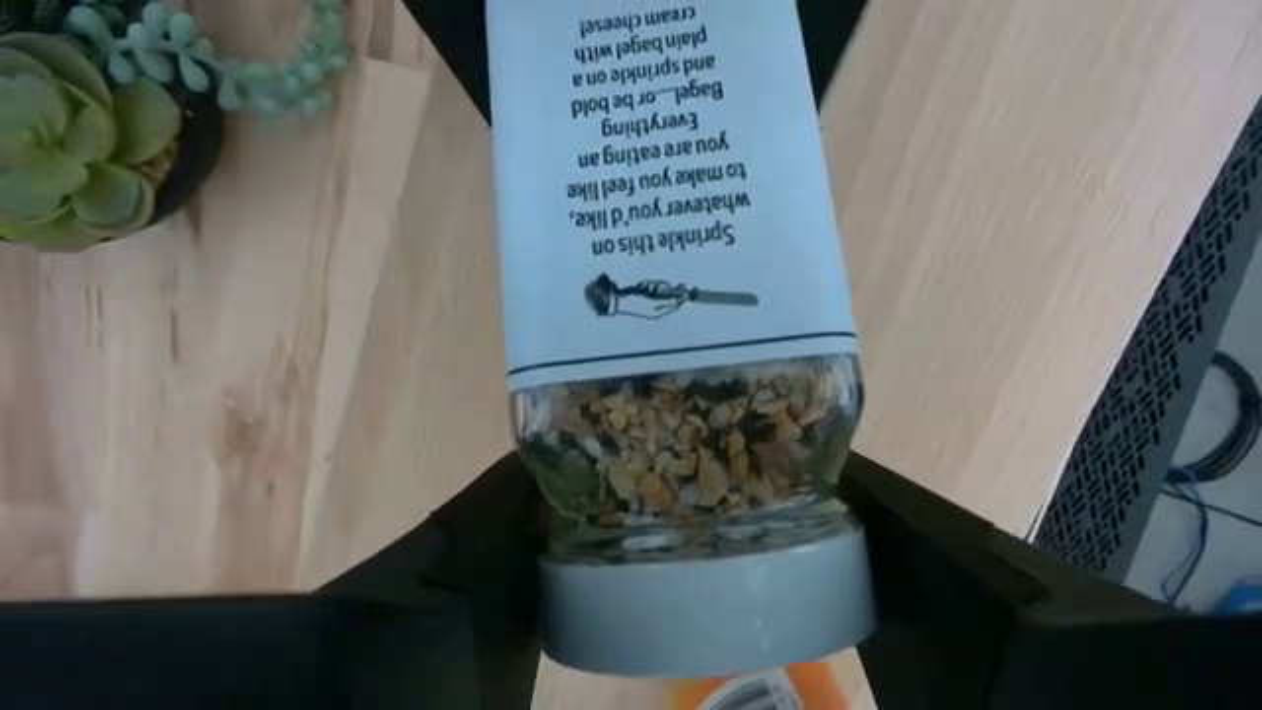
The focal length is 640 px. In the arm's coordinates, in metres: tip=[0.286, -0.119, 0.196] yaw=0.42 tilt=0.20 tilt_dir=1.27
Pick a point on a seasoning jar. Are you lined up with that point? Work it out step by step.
Seasoning jar: pixel (681, 318)
Going straight down, the gripper lands at: (695, 465)
Gap right in the image ≈ -0.008 m
Gap up in the image ≈ 0.030 m
Image right, in the arm's axes = (cos(yaw), sin(yaw)) = (cos(0.42), sin(0.42)) = (0.913, 0.408)
Image up, in the arm's axes = (-sin(yaw), cos(yaw)) = (-0.408, 0.913)
Move = gap right · image right + gap up · image up = -0.008 · (0.913, 0.408) + 0.030 · (-0.408, 0.913) = (-0.020, 0.024) m
Target = tip + move = (0.286, -0.119) + (-0.020, 0.024) = (0.266, -0.095) m
Distance to move = √((-0.020)² + 0.024²) = 0.031 m
Lined up (within 0.02 m)? 0.031 ≥ 0.02, so no
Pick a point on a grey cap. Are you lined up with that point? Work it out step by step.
Grey cap: pixel (708, 610)
Going straight down, the gripper lands at: (695, 465)
Gap right in the image ≈ -0.008 m (as if seen from straight overhead; perspective puts the point's pixel right of the landing spot)
Gap up in the image ≈ 0.000 m
Image right, in the arm's axes = (cos(yaw), sin(yaw)) = (cos(0.42), sin(0.42)) = (0.913, 0.408)
Image up, in the arm's axes = (-sin(yaw), cos(yaw)) = (-0.408, 0.913)
Move = gap right · image right + gap up · image up = -0.008 · (0.913, 0.408) + 0.000 · (-0.408, 0.913) = (-0.007, -0.003) m
Target = tip + move = (0.286, -0.119) + (-0.007, -0.003) = (0.279, -0.122) m
Distance to move = √((-0.007)² + (-0.003)²) = 0.008 m
Lined up (within 0.02 m)? 0.008 < 0.02, so yes
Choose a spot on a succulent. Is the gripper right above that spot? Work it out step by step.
Succulent: pixel (85, 123)
Going straight down, the gripper lands at: (695, 465)
Gap right in the image ≈ -0.163 m
Gap up in the image ≈ 0.071 m
Image right, in the arm's axes = (cos(yaw), sin(yaw)) = (cos(0.42), sin(0.42)) = (0.913, 0.408)
Image up, in the arm's axes = (-sin(yaw), cos(yaw)) = (-0.408, 0.913)
Move = gap right · image right + gap up · image up = -0.163 · (0.913, 0.408) + 0.071 · (-0.408, 0.913) = (-0.178, -0.002) m
Target = tip + move = (0.286, -0.119) + (-0.178, -0.002) = (0.108, -0.121) m
Distance to move = √((-0.178)² + (-0.002)²) = 0.178 m
Lined up (within 0.02 m)? 0.178 ≥ 0.02, so no
